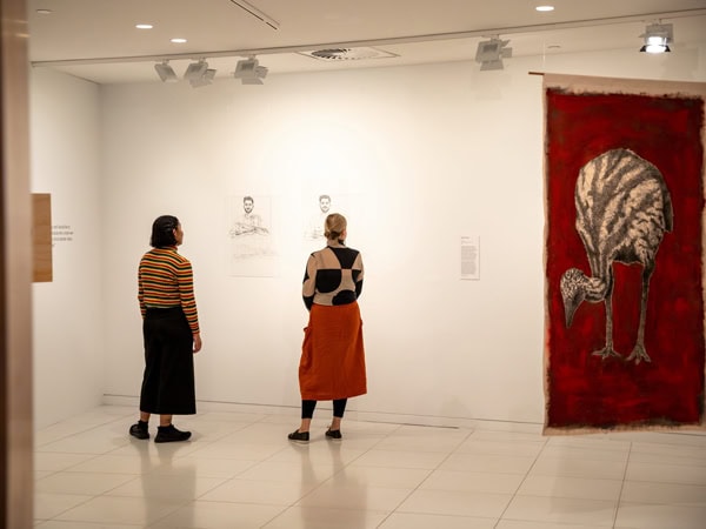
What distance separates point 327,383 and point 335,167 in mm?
2100

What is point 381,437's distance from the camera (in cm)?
795

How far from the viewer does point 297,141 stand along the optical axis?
8.79m

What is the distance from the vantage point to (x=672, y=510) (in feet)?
18.7

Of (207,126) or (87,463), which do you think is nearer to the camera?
(87,463)

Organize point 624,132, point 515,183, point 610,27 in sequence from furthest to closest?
point 515,183 > point 610,27 > point 624,132

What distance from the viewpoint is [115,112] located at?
941 cm

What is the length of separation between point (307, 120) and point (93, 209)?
2.35m

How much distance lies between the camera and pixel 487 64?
686 cm

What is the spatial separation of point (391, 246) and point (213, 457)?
2.49m

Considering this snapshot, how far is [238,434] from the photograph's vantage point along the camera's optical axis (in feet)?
26.6

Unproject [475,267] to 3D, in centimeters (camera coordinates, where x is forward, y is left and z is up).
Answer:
(820, -106, -3)

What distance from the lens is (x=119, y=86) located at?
940 centimetres

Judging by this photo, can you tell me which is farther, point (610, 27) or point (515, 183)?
point (515, 183)

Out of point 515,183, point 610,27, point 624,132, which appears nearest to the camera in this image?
point 624,132

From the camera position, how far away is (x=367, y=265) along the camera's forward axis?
857 cm

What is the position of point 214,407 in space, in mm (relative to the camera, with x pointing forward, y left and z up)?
(9188, 1333, -1378)

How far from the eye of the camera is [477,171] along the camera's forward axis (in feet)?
26.8

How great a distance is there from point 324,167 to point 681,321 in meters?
3.99

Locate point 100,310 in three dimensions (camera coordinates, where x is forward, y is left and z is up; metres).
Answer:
(9.48, 2.51, -0.46)

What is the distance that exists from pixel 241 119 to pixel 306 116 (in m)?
0.66

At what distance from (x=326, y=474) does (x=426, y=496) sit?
890 mm
